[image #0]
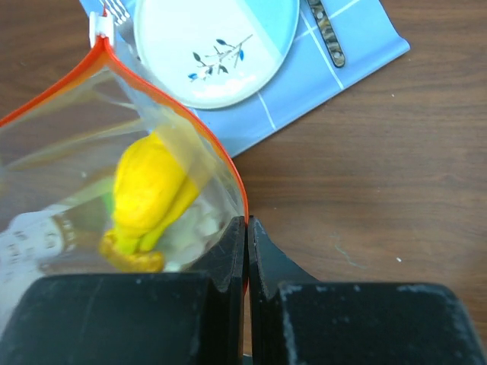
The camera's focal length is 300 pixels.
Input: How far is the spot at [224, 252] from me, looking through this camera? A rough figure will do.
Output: about 97 millimeters
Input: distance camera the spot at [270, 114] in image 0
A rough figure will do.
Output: about 342 millimeters
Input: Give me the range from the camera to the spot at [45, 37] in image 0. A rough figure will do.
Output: about 441 millimeters
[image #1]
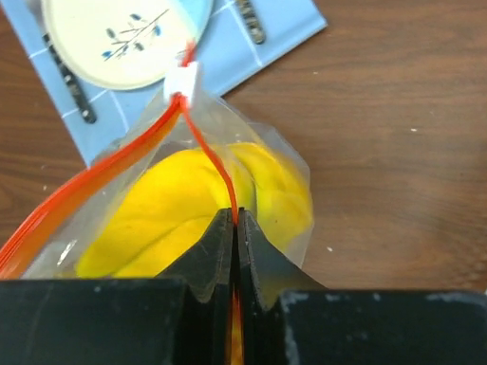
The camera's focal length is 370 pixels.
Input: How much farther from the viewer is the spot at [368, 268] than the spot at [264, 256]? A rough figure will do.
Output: about 276 millimeters
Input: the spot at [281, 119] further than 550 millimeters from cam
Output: no
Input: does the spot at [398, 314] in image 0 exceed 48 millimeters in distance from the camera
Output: no
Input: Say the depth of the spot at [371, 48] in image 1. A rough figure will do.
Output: about 344 millimeters
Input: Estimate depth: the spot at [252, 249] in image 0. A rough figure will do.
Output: about 100 millimeters
